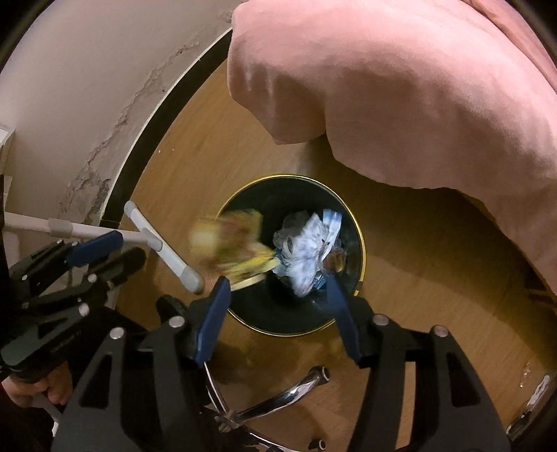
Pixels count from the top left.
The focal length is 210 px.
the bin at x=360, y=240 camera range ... 0.274 metres
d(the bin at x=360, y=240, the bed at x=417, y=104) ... 0.188 metres
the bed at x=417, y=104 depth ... 0.133 metres
